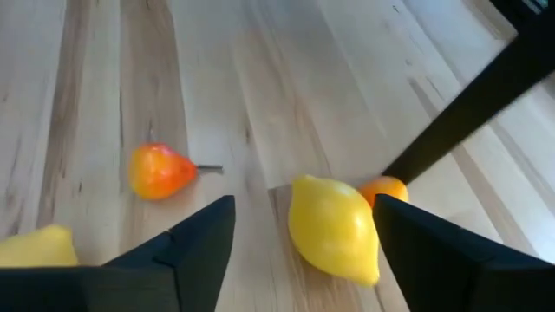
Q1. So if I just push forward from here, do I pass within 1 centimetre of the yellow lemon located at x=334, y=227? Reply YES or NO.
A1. NO

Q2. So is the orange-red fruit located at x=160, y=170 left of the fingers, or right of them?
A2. left

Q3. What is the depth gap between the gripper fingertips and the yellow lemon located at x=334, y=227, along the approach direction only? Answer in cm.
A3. 1.6 centimetres

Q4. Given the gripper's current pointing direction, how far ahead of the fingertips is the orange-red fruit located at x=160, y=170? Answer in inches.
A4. 1.8 inches

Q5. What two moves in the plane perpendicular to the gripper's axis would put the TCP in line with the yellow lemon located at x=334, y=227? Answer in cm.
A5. right: 1.3 centimetres and down: 2.2 centimetres

